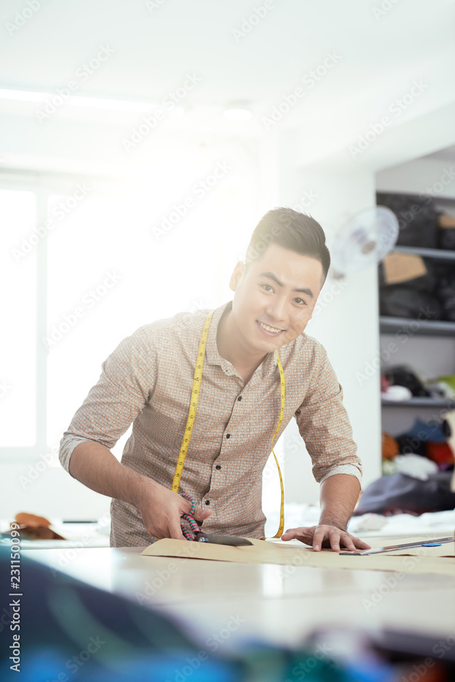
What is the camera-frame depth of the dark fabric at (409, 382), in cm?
534.4
